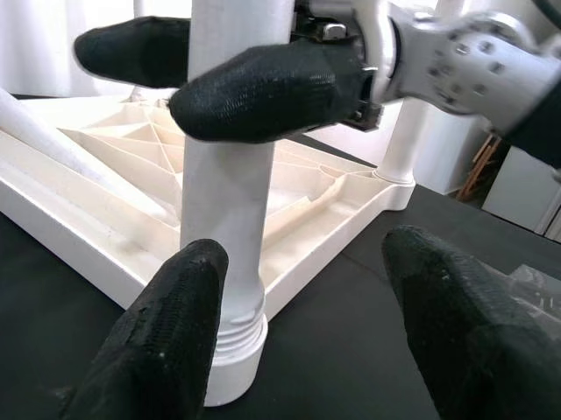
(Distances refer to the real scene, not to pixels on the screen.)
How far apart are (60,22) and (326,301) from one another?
64.4 cm

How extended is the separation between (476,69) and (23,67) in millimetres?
686

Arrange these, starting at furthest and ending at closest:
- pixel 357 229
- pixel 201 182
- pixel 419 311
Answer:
pixel 357 229, pixel 201 182, pixel 419 311

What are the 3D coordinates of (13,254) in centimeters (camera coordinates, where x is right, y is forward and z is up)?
(-19.0, 24.6, -3.1)

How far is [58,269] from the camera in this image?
0.788 ft

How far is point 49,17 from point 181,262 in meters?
0.697

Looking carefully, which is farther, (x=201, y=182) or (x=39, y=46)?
(x=39, y=46)

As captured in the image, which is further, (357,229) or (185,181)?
(357,229)

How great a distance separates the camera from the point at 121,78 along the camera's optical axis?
0.161 m

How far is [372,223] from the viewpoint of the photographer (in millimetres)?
418

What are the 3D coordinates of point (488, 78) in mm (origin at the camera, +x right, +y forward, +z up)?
(97, 171, 63)

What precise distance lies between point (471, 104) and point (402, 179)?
0.850ft

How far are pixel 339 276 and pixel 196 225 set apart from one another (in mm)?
180

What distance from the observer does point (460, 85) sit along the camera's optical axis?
0.589 ft

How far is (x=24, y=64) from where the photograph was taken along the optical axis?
22.81 inches

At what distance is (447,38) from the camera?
0.176 m

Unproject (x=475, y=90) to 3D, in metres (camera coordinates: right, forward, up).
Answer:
(0.094, 0.176, 0.059)

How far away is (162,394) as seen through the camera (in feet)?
0.199

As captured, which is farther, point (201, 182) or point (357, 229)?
point (357, 229)

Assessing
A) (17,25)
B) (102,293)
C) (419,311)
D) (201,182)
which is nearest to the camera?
(419,311)

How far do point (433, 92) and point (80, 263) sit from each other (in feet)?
0.785

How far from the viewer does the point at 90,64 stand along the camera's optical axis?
0.503 ft

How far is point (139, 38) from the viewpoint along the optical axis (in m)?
0.151
